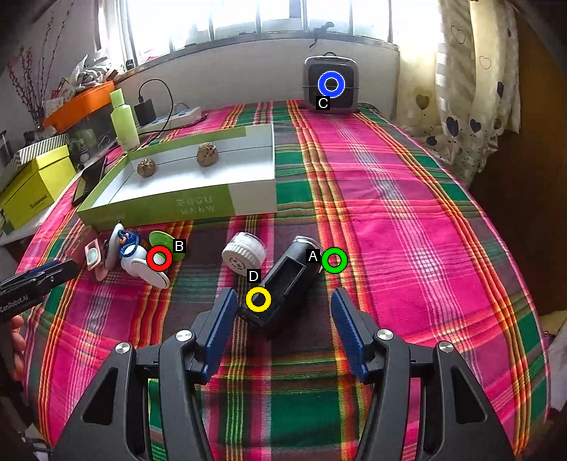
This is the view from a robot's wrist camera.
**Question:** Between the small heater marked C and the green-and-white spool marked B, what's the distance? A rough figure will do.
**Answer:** That's roughly 44 cm.

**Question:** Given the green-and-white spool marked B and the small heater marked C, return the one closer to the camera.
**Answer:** The green-and-white spool is closer to the camera.

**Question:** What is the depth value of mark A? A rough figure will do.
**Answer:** The depth is 16 cm.

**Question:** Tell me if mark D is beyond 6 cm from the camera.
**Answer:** yep

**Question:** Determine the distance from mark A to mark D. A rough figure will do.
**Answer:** Best guess: 7 cm.

